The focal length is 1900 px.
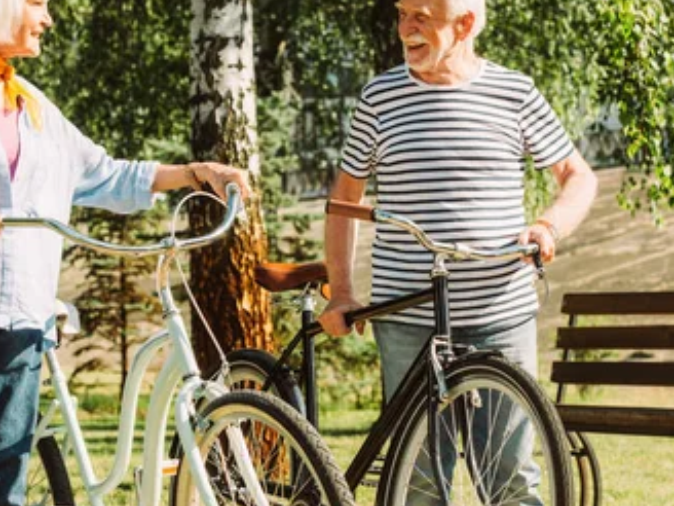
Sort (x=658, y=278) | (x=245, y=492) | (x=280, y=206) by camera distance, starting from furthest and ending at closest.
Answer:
1. (x=658, y=278)
2. (x=280, y=206)
3. (x=245, y=492)

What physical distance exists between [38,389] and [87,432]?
12.8 meters

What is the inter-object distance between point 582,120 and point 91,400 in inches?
271

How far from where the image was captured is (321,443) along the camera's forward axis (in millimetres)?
4708

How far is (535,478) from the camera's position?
5.35 m

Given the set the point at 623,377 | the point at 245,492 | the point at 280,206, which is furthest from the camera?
the point at 280,206

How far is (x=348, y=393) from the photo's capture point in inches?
831

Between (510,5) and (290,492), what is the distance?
1633cm

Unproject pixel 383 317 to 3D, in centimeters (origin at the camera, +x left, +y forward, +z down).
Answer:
(-14, 565, 19)

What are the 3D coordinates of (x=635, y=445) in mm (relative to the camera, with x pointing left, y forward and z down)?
(-2924, 18512, 1879)

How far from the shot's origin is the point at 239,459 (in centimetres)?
493

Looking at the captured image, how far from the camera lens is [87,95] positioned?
2064 centimetres

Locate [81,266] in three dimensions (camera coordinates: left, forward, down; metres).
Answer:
(2.68, 19.82, 0.14)

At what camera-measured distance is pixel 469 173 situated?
561 centimetres

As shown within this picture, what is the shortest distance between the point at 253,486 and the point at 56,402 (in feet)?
3.25

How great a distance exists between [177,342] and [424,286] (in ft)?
2.84

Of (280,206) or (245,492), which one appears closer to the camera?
(245,492)

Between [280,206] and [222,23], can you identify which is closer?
[222,23]

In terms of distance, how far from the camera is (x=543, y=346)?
28389 mm

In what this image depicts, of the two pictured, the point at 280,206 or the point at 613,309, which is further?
the point at 280,206

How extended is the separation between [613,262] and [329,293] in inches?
1260

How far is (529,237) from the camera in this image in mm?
5306

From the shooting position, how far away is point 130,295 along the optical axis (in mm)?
19270
